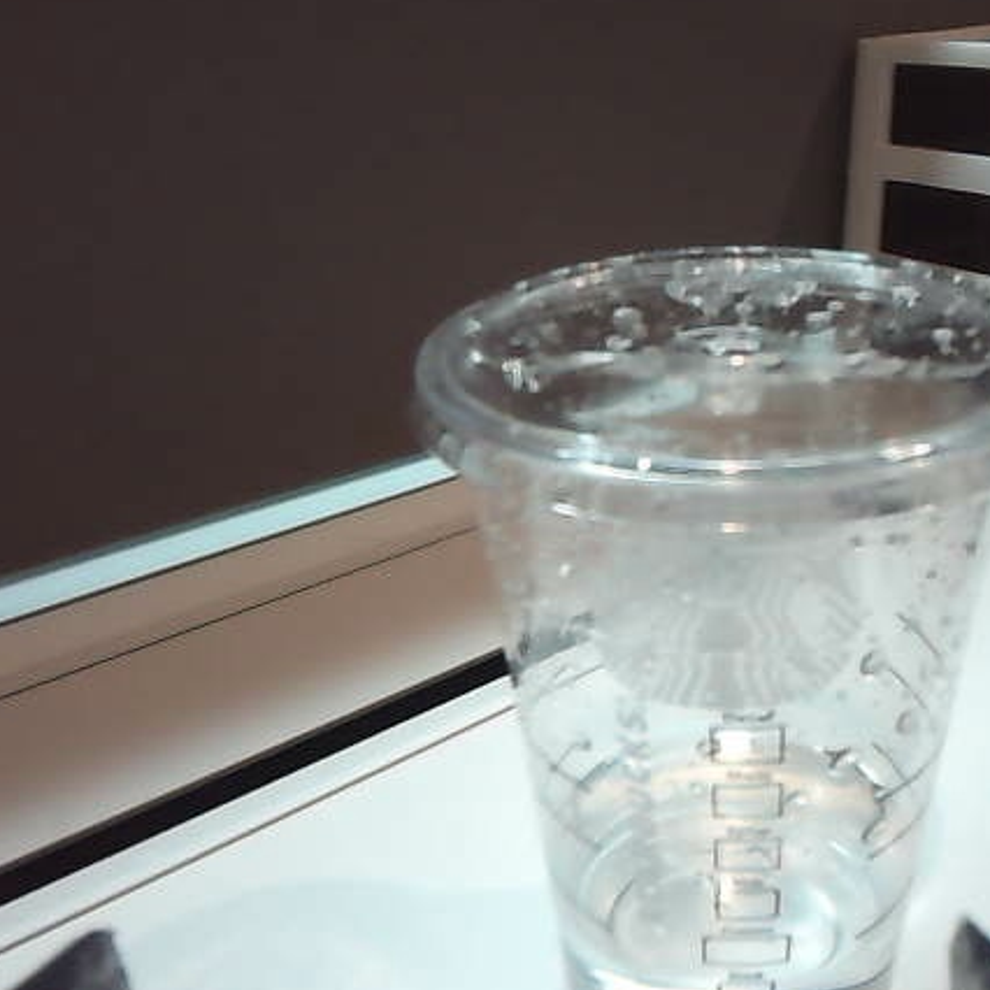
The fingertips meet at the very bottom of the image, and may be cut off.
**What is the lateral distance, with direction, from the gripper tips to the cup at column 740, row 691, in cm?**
2.4 centimeters right

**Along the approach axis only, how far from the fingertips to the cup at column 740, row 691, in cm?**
5.9 centimeters

